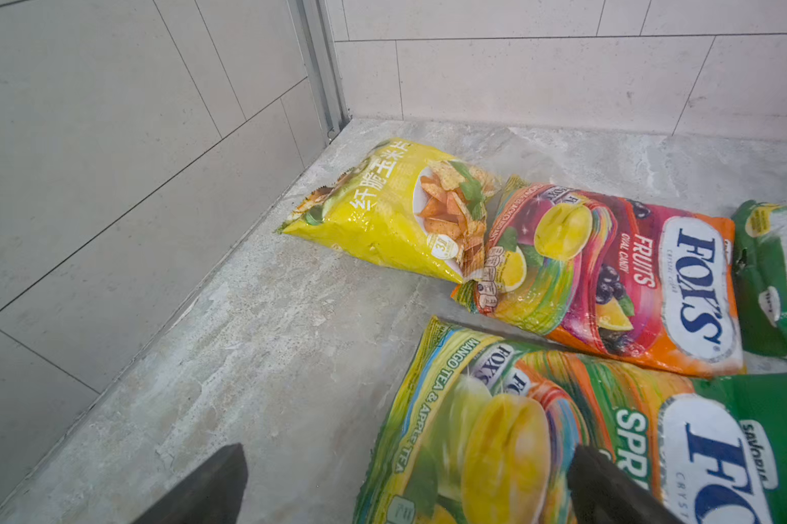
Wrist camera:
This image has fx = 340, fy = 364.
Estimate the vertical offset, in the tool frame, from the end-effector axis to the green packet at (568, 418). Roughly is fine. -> Down 3 centimeters.
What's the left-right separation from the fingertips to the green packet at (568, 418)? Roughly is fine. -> Right 7 centimeters.
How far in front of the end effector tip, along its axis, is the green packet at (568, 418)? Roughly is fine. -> About 4 centimeters.
